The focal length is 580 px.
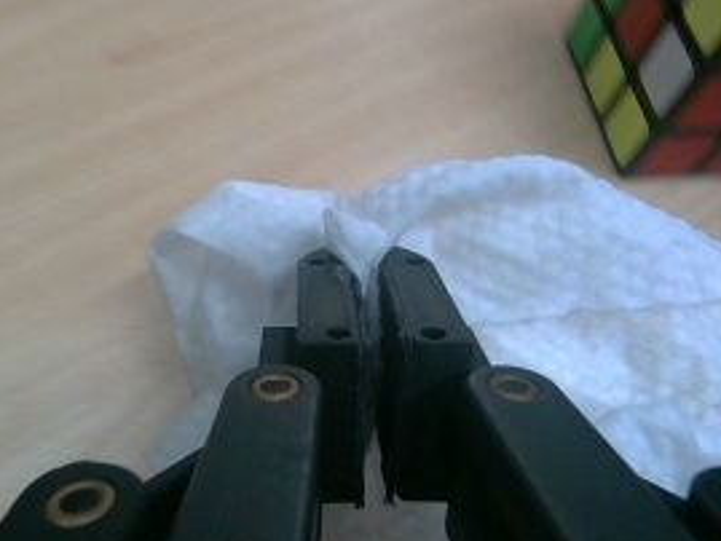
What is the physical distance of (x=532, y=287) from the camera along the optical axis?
12.3 centimetres

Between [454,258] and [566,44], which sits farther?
[566,44]

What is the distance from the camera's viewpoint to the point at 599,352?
0.115 metres

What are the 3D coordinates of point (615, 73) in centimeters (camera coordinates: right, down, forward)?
(6.6, -5.2, 15.9)

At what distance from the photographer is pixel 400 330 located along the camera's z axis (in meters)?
0.080

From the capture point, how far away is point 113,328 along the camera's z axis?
0.416ft

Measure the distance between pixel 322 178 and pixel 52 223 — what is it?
0.069 m

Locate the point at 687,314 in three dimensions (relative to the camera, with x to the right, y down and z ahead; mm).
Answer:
(64, 9, 121)

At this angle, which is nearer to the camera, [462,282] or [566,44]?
[462,282]

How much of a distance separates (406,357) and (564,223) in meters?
0.065

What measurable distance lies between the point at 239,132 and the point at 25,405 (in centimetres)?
8.7

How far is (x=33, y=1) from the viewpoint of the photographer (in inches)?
6.90

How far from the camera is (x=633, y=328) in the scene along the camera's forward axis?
11.9 centimetres

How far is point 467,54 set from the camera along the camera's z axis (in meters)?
0.180

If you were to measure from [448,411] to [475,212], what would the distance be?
0.194ft

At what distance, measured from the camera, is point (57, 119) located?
6.04 inches

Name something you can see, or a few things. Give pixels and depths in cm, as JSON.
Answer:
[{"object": "white wipe", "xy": [596, 317], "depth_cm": 12.0}]

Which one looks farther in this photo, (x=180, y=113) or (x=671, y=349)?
(x=180, y=113)
